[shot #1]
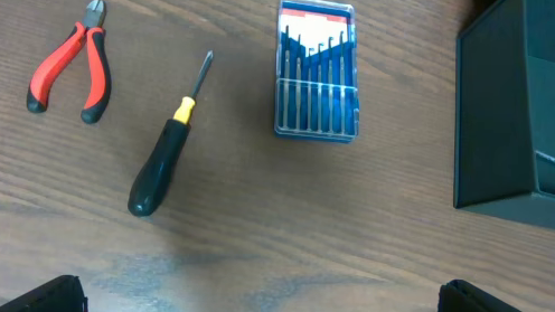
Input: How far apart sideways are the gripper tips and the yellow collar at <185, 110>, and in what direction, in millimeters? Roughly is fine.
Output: 61 millimeters left
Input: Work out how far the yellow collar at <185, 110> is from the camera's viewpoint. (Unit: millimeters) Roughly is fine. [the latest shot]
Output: about 284 millimeters
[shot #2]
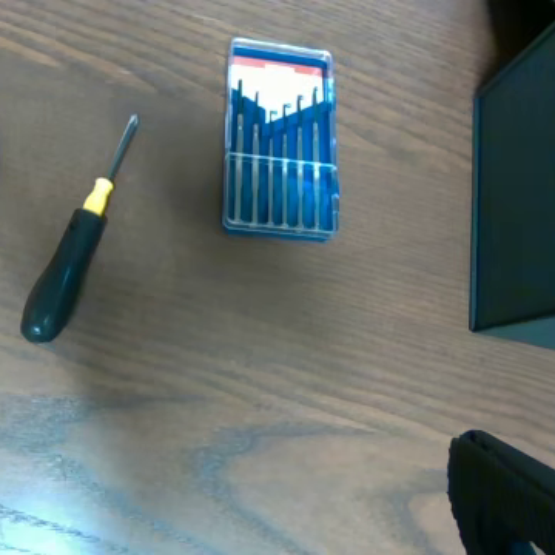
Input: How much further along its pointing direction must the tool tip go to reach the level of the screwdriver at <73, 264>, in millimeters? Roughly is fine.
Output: about 176 millimeters
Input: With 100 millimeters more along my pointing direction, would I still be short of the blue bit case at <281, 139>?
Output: yep
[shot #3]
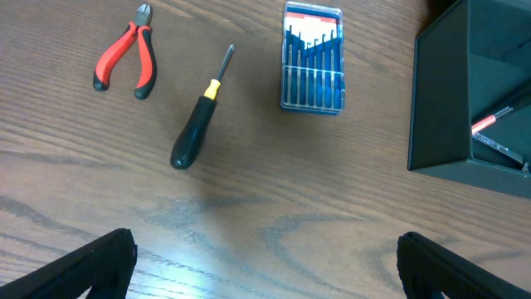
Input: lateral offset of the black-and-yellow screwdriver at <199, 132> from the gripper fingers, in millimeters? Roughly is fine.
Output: 67 millimeters left
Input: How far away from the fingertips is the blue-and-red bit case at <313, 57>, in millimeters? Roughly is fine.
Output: about 261 millimeters
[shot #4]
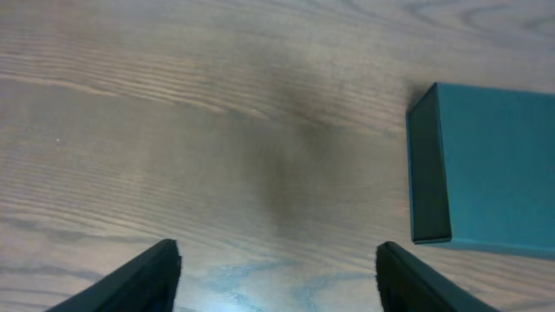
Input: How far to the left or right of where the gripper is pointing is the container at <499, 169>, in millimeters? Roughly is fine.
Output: 228 millimeters right
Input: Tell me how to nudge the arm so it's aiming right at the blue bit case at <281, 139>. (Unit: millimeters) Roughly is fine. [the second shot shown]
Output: 47 millimeters right, then 11 millimeters up
